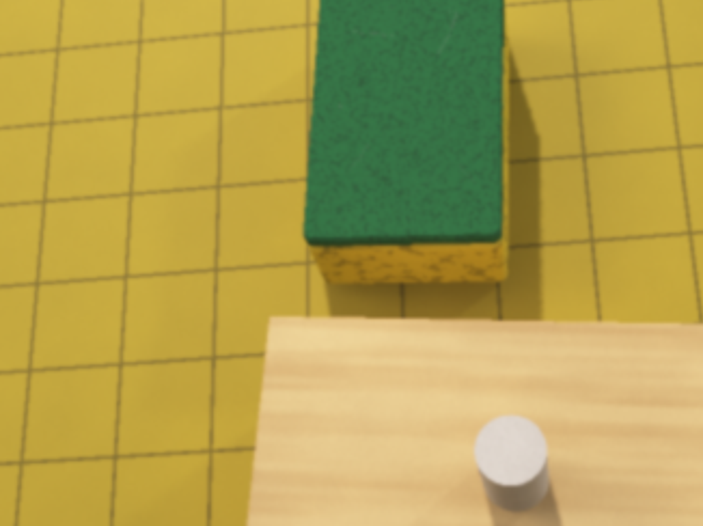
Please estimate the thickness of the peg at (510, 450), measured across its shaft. 17 millimetres
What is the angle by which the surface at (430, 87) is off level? 0 deg
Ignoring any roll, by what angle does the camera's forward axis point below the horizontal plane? 65 deg
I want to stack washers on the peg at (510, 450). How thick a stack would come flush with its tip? 28 millimetres
